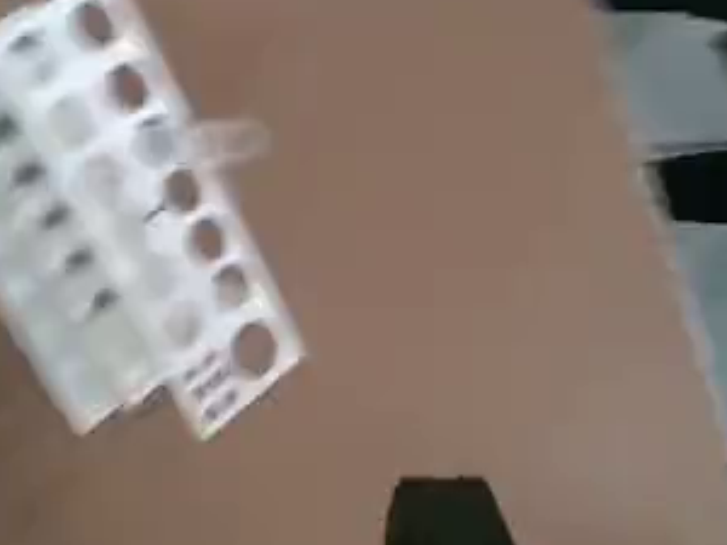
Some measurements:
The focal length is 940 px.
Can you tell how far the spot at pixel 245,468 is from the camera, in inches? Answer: About 23.6 in from the camera.
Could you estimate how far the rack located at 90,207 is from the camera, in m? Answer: Close to 0.410 m.
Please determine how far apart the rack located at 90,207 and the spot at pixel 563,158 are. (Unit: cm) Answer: Close to 47.8 cm.
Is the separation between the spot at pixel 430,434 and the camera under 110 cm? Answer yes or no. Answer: Yes
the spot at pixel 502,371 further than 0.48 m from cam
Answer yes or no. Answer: Yes
